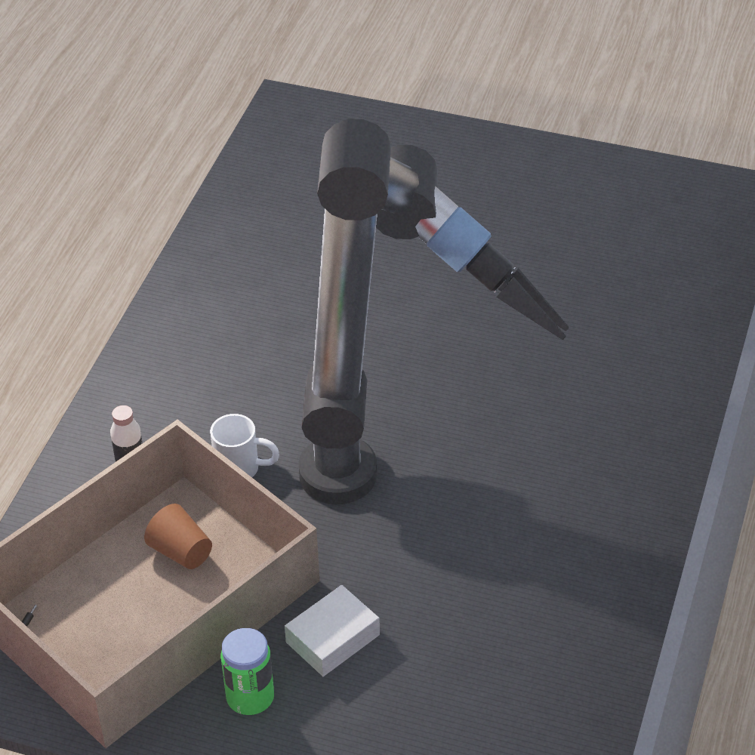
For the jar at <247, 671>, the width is 0.06 m.
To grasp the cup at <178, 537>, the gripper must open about 0.06 m.
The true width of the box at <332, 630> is 0.11 m.
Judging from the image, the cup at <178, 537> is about 0.10 m long.
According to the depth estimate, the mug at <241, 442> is 2.93 m from the camera.
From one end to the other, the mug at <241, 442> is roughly 0.11 m.
